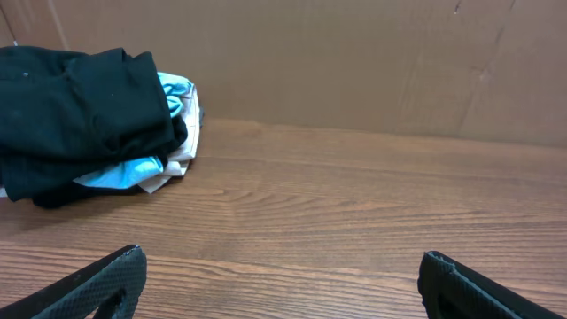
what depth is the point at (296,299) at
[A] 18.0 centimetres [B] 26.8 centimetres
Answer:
[B]
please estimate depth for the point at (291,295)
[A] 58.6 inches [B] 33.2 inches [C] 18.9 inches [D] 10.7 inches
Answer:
[D]
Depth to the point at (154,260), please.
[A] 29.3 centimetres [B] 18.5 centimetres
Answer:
[A]
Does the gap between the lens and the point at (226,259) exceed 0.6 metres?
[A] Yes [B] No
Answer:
[B]
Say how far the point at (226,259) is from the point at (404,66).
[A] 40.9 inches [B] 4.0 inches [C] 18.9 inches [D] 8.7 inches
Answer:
[C]
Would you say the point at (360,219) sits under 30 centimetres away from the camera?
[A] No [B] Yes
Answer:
[A]
